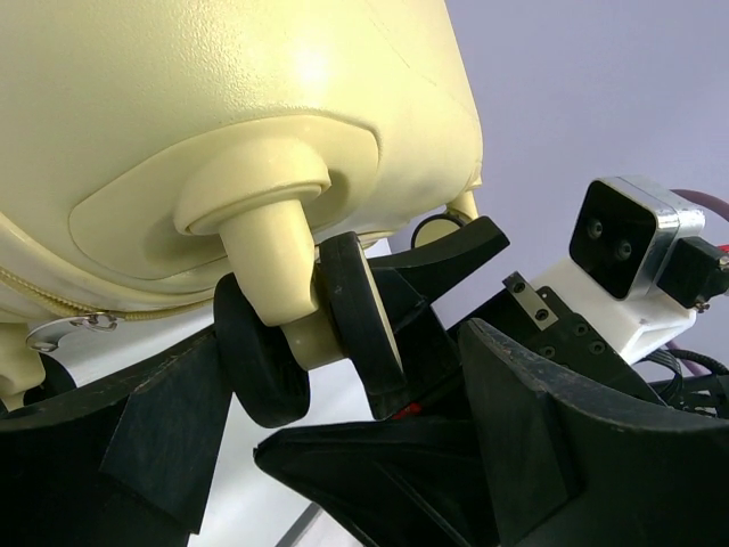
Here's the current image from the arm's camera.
- Would you say the spot at pixel (587, 101) is behind the spot at pixel (202, 497), depth-wise, from the camera's view?
A) No
B) Yes
- B
- The spot at pixel (235, 347) — depth?
A) 6 centimetres
B) 12 centimetres
C) 50 centimetres
D) 24 centimetres
- B
- How far does the camera sit from the spot at pixel (674, 173)?
A) 119 centimetres
B) 34 centimetres
C) 63 centimetres
- C
- Which is nearer to the camera, would you say: the spot at pixel (614, 56) or the spot at pixel (451, 397)?
A) the spot at pixel (451, 397)
B) the spot at pixel (614, 56)
- A
- Can you tell how far the spot at pixel (140, 499) is from the camera?
A) 9 centimetres
B) 14 centimetres
- A
